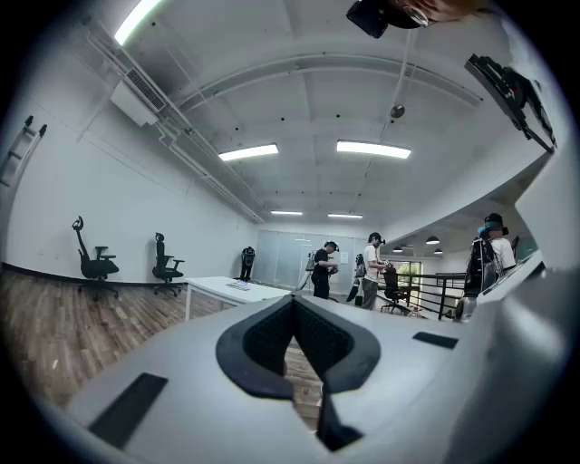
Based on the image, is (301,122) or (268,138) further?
(268,138)

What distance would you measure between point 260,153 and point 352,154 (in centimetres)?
222.9

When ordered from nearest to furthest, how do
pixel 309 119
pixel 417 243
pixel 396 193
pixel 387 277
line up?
pixel 309 119, pixel 387 277, pixel 396 193, pixel 417 243

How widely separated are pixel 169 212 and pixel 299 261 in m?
4.620

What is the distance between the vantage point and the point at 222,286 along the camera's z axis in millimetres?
1106

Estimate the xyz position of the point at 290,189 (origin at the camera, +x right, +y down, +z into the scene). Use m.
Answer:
(0.028, -1.556, 4.960)

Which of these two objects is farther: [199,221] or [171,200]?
[199,221]

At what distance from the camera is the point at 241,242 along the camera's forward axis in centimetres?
521.7

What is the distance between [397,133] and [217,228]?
5.162 metres

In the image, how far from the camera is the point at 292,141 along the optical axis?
278.9 cm

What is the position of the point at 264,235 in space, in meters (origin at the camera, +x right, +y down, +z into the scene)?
(-1.154, 0.159, 6.129)

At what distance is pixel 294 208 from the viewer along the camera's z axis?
20.199 ft

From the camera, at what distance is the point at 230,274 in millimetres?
4616

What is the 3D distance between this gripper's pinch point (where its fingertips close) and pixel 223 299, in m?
1.072

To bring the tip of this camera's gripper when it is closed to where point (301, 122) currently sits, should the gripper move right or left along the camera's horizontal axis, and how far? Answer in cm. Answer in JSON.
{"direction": "right", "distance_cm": 22.0}

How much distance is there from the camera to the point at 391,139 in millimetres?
2124

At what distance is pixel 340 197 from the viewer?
191.26 inches

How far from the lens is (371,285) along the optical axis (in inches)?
70.92

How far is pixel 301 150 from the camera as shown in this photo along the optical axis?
3050 mm

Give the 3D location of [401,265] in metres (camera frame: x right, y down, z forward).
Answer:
(5.059, 1.511, 5.084)

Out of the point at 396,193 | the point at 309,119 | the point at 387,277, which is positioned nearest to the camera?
the point at 309,119

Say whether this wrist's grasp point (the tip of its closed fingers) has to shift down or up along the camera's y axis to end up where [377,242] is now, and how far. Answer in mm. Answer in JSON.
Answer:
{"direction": "down", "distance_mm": 120}

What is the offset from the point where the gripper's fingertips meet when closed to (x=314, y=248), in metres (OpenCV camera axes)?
(1.023, 0.648, 5.408)

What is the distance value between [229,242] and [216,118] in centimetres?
368.3

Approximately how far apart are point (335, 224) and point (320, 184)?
198.4cm

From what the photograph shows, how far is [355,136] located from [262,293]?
3.228 metres

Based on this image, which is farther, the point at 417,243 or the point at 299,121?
the point at 417,243
